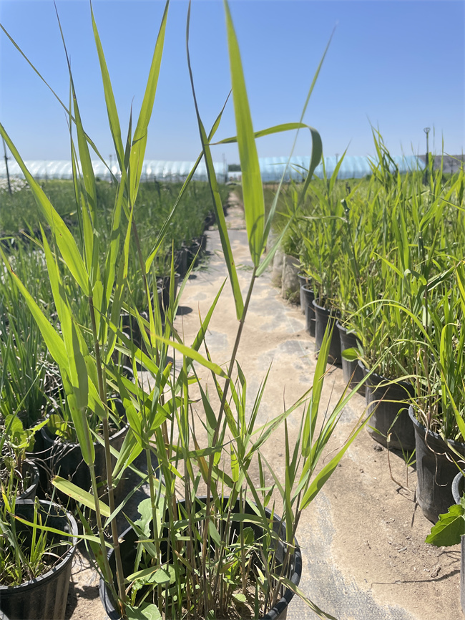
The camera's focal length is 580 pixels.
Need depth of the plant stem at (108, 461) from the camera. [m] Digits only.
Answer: 0.803
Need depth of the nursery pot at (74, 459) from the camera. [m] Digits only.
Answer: 1.382
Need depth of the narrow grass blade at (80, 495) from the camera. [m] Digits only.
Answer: 0.840
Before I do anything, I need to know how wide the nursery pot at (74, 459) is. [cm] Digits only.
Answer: 22.8
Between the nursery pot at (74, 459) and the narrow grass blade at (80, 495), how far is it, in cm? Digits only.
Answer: 57.1
